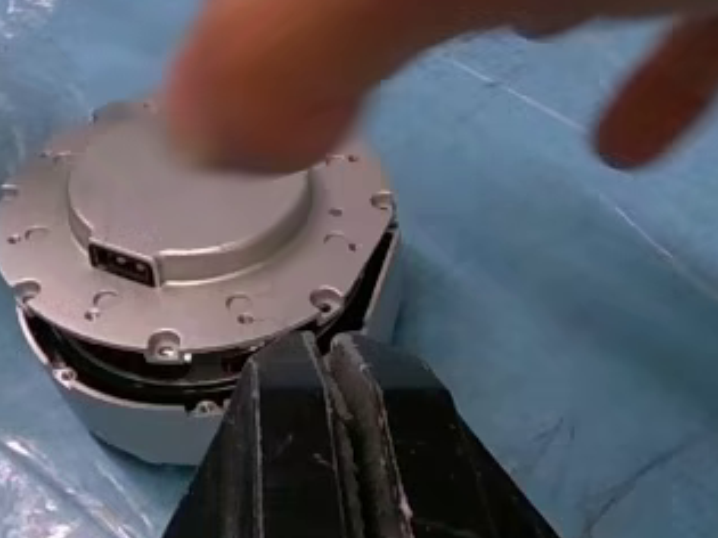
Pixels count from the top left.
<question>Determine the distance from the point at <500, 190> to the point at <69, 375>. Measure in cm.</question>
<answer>13.6 centimetres</answer>
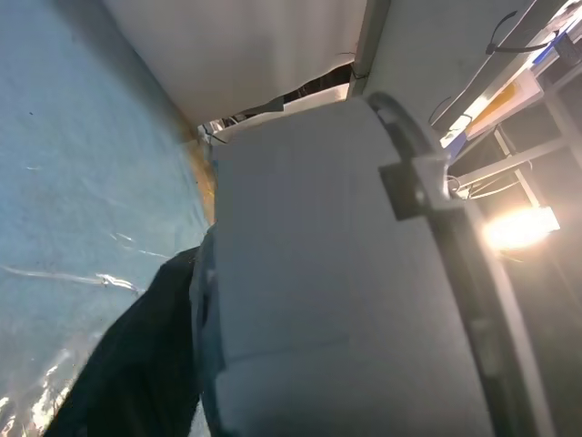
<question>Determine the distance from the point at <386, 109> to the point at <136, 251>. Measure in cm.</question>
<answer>27.5 centimetres</answer>
